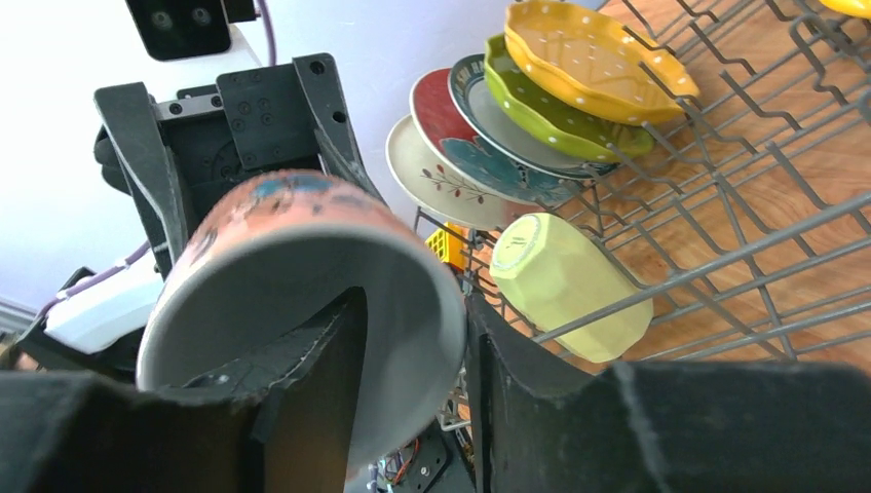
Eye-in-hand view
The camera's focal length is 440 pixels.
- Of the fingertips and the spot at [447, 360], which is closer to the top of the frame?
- the fingertips
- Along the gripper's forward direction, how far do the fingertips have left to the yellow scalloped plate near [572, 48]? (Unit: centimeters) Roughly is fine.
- 33 centimeters
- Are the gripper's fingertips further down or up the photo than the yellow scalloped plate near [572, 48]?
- down
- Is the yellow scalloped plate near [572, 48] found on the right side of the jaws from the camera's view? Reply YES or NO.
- YES
